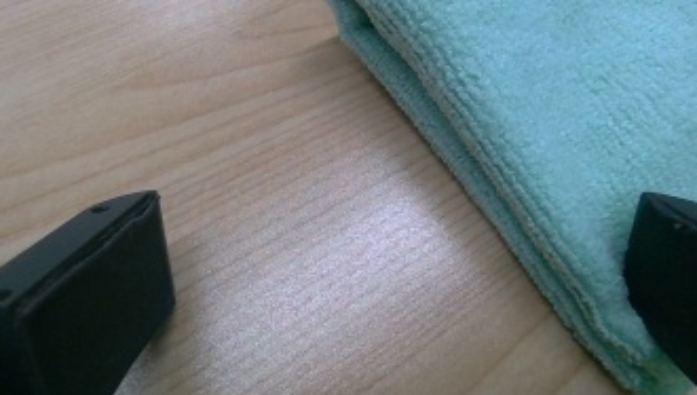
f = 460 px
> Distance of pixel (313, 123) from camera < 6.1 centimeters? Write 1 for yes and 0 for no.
0
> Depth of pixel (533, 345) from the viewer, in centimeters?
I'd estimate 9.3 centimeters.
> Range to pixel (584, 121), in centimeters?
Its depth is about 9.0 centimeters.
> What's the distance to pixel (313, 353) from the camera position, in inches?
3.6 inches, roughly.
